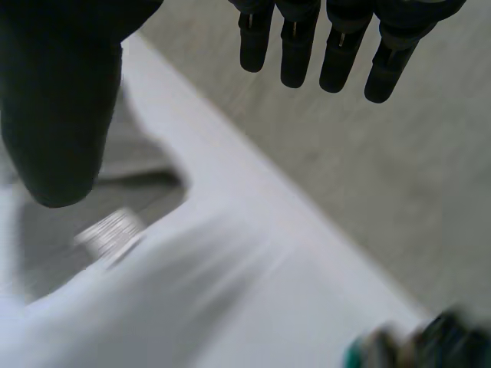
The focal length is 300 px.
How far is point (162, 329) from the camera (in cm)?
23.9
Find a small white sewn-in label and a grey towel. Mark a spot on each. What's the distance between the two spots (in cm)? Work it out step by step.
Small white sewn-in label: at (113, 237), depth ≈ 27.4 cm
Grey towel: at (139, 180), depth ≈ 35.1 cm
Gap in the image plane ≈ 5.2 cm
Depth gap = 35.1 - 27.4 = 7.7 cm
Distance = √(gap in the image plane² + depth gap²) = √(5.2² + 7.7²) = 9.3 cm
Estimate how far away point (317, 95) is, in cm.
59.1
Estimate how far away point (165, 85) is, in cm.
61.1
